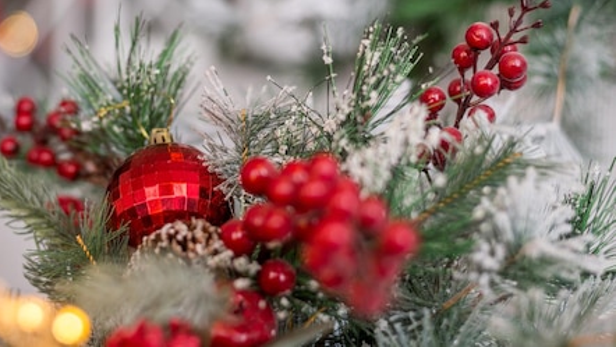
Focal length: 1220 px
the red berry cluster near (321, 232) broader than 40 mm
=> yes
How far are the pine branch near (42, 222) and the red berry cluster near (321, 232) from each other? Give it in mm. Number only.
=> 200
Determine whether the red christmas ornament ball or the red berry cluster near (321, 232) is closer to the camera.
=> red berry cluster
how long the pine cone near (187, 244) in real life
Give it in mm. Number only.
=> 44
